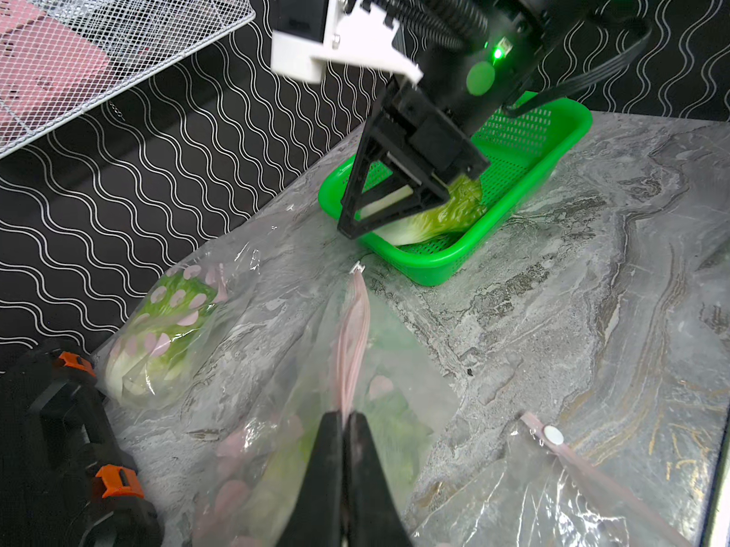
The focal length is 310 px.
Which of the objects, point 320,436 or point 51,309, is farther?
point 51,309

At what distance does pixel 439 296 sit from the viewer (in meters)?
0.43

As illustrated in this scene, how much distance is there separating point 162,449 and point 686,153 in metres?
0.84

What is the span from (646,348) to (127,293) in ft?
2.52

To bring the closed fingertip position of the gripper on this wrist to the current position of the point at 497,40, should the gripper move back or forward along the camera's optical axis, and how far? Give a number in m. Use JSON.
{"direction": "forward", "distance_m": 0.077}

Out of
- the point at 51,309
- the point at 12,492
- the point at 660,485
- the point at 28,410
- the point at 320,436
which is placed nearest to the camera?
the point at 320,436

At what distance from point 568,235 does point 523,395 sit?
0.765 ft

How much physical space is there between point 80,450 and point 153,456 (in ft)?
0.26

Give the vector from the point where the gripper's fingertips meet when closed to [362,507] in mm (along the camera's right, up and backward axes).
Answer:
(5, 3, 35)

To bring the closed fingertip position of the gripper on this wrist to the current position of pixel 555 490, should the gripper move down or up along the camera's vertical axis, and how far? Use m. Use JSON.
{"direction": "down", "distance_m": 0.133}

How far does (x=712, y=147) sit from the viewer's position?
47.6 cm

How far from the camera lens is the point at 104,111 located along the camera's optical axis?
0.43m

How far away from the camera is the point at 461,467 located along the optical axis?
1.027ft

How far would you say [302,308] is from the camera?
0.47m

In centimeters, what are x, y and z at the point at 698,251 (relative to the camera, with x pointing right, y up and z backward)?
(39.8, 2.5, -38.9)

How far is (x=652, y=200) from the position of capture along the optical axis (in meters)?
0.45

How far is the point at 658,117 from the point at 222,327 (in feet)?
2.64

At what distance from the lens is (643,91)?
574 mm

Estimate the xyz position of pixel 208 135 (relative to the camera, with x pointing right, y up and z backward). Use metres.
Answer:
(-0.304, 0.251, -0.564)

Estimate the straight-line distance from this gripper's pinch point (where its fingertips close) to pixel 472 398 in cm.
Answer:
28.9

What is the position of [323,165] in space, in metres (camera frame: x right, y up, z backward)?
(-0.102, 0.242, -0.713)

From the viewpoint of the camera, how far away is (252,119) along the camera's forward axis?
24.20 inches

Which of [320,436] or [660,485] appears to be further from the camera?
[660,485]

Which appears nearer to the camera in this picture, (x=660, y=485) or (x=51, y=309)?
(x=660, y=485)

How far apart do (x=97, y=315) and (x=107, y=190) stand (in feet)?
0.70

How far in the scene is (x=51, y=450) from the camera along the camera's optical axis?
335 millimetres

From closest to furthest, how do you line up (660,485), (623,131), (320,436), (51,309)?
(320,436), (660,485), (51,309), (623,131)
